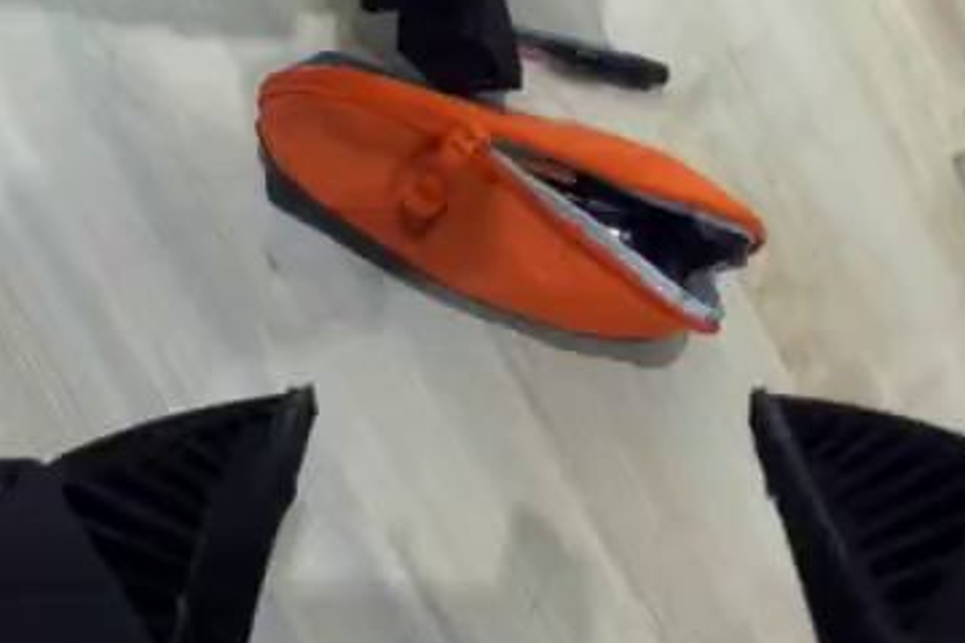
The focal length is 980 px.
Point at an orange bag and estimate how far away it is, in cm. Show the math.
Position in the image: (545, 215)
Opposite edges: (259, 130), (714, 272)
Size in pixels = sqrt((714 - 259)^2 + (272 - 130)^2) = 477 px
True size ≈ 21.0 cm
Distance from the camera = focal length * true size / size in pixels = 980 * 21.0 / 477 = 43.1 cm
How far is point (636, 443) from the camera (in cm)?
49.6
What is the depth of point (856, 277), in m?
0.548
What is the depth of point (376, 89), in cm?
39.2
